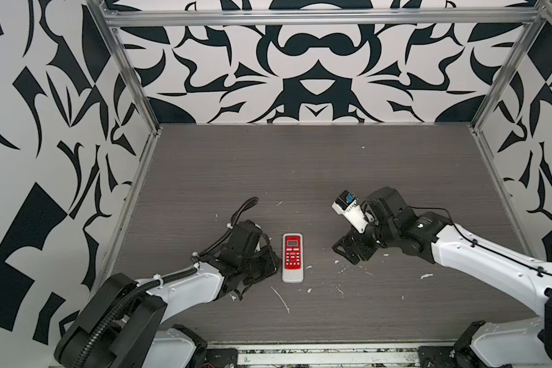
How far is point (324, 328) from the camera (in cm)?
81.0
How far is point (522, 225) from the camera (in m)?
1.034
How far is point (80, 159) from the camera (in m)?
0.873
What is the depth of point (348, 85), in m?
1.150
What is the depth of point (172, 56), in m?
1.055
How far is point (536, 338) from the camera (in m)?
0.499
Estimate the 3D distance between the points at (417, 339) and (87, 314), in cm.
68.5
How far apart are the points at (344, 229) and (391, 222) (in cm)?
14.1
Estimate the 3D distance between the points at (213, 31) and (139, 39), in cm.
22.6
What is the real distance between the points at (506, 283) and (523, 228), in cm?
64.9
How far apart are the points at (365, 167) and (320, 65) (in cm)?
36.2
